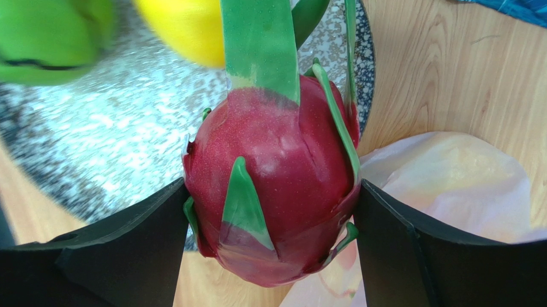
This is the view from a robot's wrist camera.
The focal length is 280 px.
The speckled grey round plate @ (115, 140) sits 21 centimeters from the camera.
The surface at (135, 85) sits 20 centimeters from the camera.
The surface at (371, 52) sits 21 centimeters from the camera.
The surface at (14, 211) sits 23 centimeters from the camera.
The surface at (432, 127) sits 27 centimeters from the camera.
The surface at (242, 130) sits 11 centimeters from the camera.
